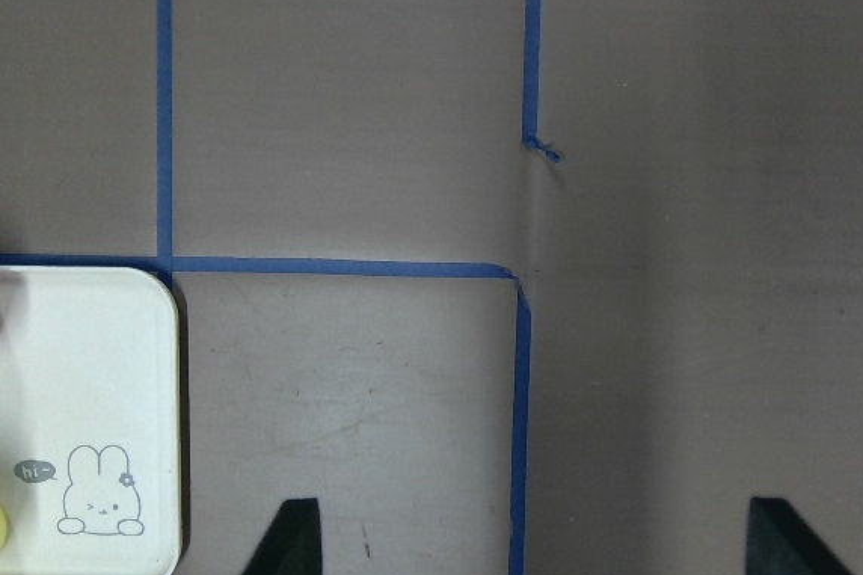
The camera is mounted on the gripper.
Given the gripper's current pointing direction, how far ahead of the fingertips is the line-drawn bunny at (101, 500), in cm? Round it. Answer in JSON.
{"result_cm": 30}
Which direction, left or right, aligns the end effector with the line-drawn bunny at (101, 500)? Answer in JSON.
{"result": "left"}
